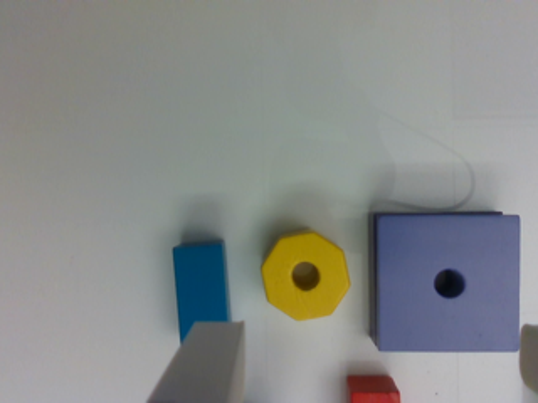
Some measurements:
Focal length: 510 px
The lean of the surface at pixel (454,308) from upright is 90°.
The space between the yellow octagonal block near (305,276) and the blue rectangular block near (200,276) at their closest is 21 mm.
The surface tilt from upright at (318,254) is 89°.
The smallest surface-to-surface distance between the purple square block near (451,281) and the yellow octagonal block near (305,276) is 15 mm.
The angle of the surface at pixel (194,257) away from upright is 88°.
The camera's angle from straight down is 2°.
